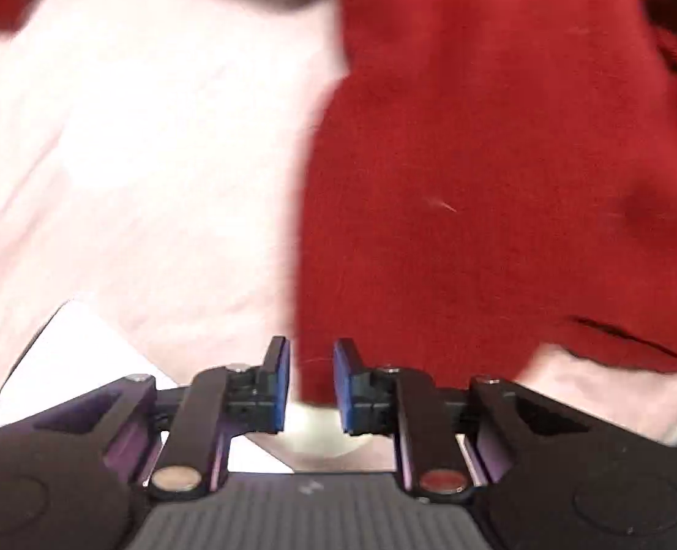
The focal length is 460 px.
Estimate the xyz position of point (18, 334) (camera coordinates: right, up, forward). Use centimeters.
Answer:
(-16.2, -3.4, 19.0)

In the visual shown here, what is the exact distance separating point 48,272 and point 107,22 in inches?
6.18

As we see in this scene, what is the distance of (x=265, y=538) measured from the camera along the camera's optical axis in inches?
2.05

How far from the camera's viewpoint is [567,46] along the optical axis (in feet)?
0.906

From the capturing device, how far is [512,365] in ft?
0.769

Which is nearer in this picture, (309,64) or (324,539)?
(324,539)

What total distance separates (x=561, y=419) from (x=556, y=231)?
193 mm

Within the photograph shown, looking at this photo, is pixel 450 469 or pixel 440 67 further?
pixel 440 67

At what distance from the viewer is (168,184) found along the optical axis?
22.2 centimetres

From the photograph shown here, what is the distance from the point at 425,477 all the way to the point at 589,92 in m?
0.315

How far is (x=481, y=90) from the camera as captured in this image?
0.259m

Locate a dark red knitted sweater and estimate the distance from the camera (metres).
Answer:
(507, 139), 0.255 metres

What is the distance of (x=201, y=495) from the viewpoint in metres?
0.061

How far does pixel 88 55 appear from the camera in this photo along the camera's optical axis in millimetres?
218

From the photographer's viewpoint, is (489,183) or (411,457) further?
(489,183)

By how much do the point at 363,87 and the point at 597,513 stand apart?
24.0 centimetres

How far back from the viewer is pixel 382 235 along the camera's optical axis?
0.232 metres

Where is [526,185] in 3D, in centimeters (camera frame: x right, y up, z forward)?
(11.1, 5.1, 25.0)
